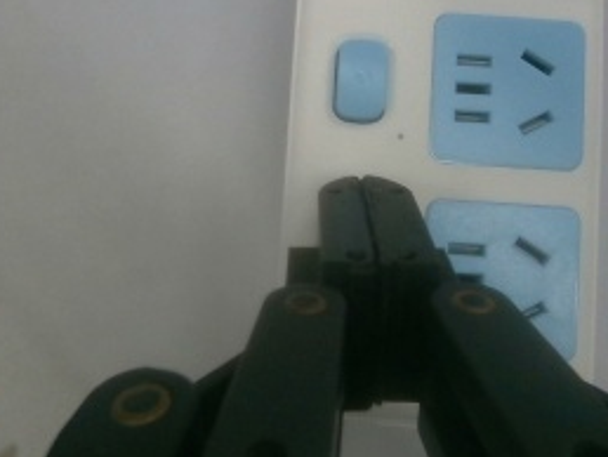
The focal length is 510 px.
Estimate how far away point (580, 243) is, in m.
0.11
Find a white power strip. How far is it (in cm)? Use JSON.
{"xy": [448, 93], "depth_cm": 11.6}
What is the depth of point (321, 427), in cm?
5.1
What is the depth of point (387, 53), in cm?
11.6
